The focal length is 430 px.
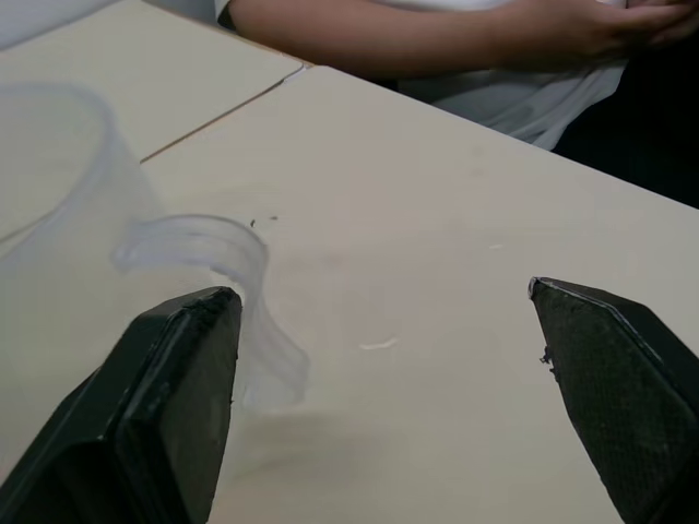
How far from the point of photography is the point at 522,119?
51.2 cm

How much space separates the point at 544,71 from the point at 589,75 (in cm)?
5.7

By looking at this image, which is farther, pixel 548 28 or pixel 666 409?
pixel 548 28

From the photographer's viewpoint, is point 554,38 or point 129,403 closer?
point 129,403

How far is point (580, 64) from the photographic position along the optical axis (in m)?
0.47

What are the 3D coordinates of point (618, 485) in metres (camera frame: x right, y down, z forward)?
(0.044, 0.037, 0.069)

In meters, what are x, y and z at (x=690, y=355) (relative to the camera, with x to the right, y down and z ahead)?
(0.051, 0.014, 0.063)

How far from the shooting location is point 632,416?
0.06 m

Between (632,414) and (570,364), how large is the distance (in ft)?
0.06

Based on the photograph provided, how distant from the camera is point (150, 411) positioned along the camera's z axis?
0.06 meters

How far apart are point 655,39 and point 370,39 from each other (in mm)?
292

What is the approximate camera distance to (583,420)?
0.08 metres

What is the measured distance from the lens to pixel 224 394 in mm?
85

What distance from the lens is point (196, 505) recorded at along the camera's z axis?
68mm

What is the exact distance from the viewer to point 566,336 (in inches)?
3.35

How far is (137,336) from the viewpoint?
6.7 centimetres

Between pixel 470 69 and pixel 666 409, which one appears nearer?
pixel 666 409

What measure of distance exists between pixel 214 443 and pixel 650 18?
1.745ft

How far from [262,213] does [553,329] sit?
0.17m

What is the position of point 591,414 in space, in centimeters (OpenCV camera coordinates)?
(4.3, 2.8, 7.5)

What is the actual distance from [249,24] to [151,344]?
1.508 ft
